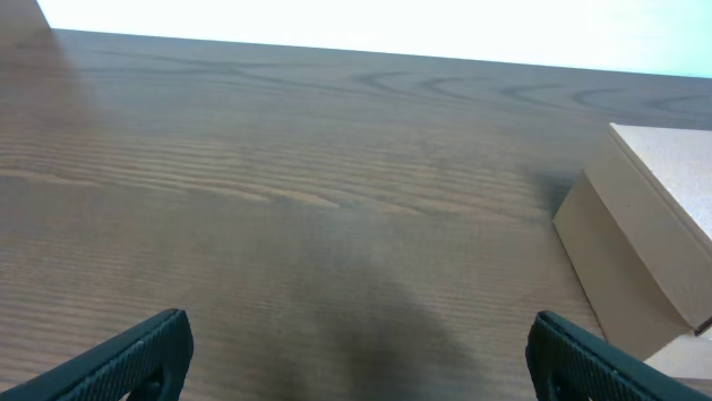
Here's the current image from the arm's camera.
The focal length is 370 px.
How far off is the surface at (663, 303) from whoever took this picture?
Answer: It's roughly 0.200 m from the lens.
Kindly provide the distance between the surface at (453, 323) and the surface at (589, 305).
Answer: roughly 0.104 m
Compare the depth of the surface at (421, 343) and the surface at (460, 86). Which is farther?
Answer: Probably the surface at (460, 86).
